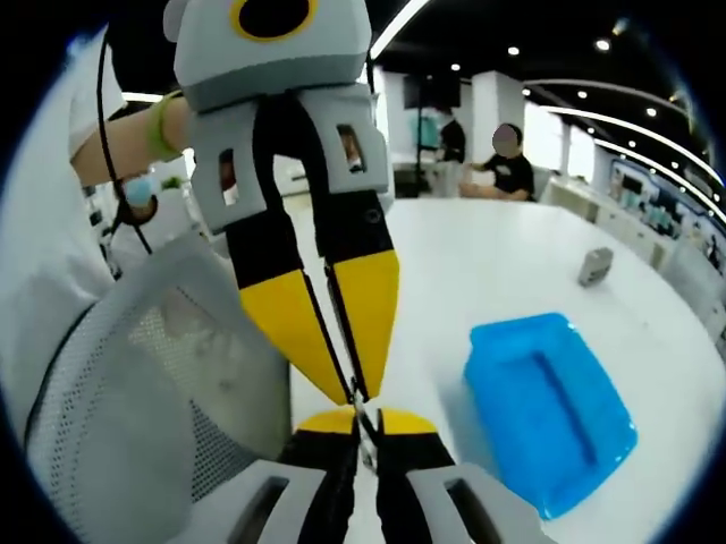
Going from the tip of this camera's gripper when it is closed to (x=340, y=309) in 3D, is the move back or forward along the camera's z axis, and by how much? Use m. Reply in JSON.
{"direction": "back", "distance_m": 0.053}

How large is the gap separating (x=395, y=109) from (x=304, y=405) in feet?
14.119

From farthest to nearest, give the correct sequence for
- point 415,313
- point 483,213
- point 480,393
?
point 483,213
point 415,313
point 480,393

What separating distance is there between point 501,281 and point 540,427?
24.0 cm

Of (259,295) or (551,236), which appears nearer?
(259,295)

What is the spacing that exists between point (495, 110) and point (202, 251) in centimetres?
402.0

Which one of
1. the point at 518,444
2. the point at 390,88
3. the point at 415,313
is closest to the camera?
the point at 518,444

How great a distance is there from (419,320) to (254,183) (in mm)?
242

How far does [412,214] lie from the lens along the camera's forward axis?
59.1cm

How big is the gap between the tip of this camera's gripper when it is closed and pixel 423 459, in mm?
68

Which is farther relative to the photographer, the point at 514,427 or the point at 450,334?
the point at 450,334

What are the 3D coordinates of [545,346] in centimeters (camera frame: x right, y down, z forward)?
(19.5, 6.3, 20.5)

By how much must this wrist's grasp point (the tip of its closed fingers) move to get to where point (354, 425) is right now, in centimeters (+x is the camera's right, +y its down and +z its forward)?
(-0.9, -1.0, -4.5)

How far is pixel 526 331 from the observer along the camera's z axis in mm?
194

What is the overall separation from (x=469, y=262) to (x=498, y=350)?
0.218m

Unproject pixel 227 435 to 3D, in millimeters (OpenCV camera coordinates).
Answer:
(-117, 124, 149)

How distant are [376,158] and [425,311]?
0.236 metres

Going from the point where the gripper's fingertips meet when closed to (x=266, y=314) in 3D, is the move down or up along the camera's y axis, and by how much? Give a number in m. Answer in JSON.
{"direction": "up", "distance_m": 0.054}

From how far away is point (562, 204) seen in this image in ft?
7.205

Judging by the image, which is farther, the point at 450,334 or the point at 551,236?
the point at 551,236

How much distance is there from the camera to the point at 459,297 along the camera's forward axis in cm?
30.7

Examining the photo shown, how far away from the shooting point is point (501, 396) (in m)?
0.136

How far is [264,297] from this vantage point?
0.067 metres

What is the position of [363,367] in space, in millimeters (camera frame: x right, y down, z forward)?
(-1, 25, 74)

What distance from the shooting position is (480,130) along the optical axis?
2.934 meters

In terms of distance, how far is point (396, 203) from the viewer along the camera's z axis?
68.3 cm

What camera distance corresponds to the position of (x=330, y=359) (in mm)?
72
